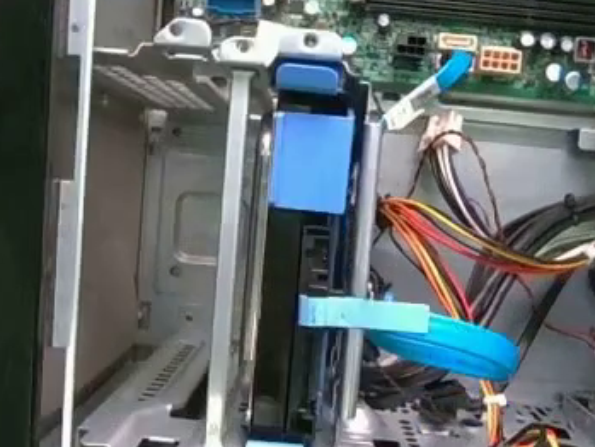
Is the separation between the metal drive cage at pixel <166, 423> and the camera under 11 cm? no
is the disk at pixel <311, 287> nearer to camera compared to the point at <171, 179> yes
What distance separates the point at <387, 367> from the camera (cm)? roughly 27.7 cm
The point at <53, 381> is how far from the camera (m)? roughly 0.180 m
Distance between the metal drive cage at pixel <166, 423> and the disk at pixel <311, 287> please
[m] roughly 0.073 m
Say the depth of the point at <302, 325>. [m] roughly 0.177 m
